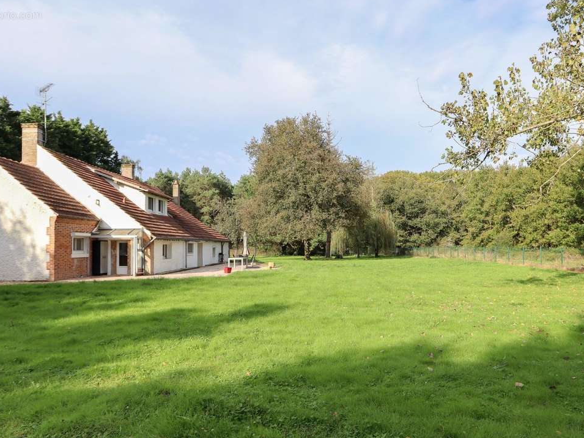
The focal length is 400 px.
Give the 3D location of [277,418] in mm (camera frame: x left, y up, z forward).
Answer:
(160, -2217, 4498)

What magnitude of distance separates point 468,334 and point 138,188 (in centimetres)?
2248

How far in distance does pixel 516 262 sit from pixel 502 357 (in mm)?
32266

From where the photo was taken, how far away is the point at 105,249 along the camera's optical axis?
23.1 meters

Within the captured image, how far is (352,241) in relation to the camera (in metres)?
47.4

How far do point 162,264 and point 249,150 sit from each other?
71.2 feet

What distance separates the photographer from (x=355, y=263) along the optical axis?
34.2m

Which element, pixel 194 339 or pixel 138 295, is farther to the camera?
pixel 138 295

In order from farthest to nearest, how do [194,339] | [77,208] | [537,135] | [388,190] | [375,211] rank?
1. [388,190]
2. [375,211]
3. [77,208]
4. [537,135]
5. [194,339]

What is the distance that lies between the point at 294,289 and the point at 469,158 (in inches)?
312

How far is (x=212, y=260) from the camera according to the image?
34.0m

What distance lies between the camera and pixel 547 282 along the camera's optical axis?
19353 mm

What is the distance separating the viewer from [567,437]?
405 centimetres

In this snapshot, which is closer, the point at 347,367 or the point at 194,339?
the point at 347,367

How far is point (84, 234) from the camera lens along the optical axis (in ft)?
69.4

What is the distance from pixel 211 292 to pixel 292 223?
2234 centimetres

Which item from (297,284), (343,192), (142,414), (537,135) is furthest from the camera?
(343,192)

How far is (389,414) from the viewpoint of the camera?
458 centimetres

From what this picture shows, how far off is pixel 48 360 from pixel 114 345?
3.71 ft

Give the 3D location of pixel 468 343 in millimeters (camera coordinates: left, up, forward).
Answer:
(-3357, -2369, 7589)

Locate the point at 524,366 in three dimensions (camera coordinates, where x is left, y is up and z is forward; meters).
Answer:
(-3.68, -2.33, 6.27)

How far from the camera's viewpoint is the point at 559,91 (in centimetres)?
1274

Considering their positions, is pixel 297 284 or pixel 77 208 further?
pixel 77 208
